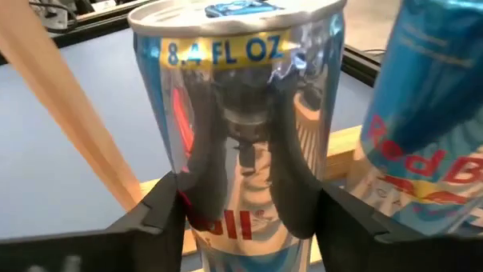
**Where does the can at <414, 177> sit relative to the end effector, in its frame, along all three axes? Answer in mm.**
63 millimetres to the right, 8 millimetres up, 5 millimetres back

